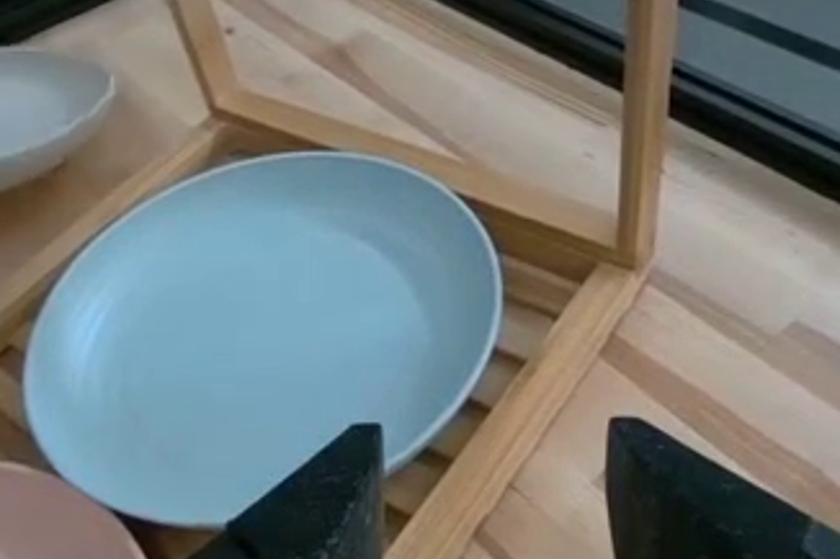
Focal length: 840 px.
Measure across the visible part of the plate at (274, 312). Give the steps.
True span: about 19.0 cm
Opposite edges: (27, 408), (495, 257)
Span in the image = sqrt((495 - 27)^2 + (408 - 257)^2) = 492 px
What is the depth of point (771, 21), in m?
1.940
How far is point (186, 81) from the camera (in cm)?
52.0
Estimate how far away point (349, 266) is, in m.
0.381
